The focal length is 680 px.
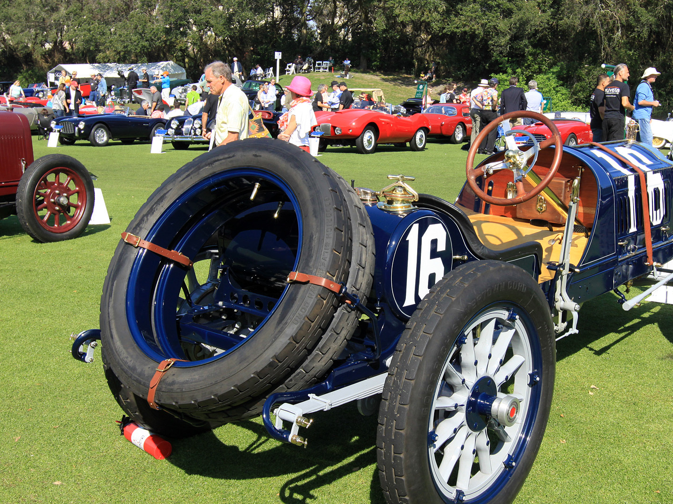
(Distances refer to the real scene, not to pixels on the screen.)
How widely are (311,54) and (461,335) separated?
63.2 metres

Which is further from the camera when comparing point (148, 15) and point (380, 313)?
point (148, 15)

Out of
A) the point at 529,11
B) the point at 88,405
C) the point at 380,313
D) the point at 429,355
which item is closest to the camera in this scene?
the point at 429,355

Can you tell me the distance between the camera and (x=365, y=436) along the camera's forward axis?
3.63 meters

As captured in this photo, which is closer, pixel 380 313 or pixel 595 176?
pixel 380 313

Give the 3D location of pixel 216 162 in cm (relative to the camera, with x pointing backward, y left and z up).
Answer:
(-306, 53, 40)

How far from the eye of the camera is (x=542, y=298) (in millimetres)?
2857

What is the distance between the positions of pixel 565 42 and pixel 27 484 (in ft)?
145

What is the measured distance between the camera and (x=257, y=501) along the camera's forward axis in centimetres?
306

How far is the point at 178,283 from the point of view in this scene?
3.32 m

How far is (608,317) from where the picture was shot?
5.50 m

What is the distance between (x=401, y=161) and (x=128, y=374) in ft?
47.6

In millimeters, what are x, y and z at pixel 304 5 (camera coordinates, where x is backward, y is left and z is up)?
(-61618, 2827, 22234)

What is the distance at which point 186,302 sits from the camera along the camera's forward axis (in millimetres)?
3637

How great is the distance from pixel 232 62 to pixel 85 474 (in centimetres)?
5273

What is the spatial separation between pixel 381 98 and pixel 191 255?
86.5 ft

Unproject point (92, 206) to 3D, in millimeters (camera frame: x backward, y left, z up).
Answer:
(-8533, 2937, 549)

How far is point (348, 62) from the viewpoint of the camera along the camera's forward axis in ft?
168

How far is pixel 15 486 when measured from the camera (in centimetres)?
320

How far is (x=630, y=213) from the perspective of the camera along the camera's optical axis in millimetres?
4350

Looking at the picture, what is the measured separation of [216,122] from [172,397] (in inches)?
190

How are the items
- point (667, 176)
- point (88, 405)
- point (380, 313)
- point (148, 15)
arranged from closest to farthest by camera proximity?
point (380, 313) < point (88, 405) < point (667, 176) < point (148, 15)

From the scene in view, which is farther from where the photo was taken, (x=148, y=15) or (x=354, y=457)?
(x=148, y=15)
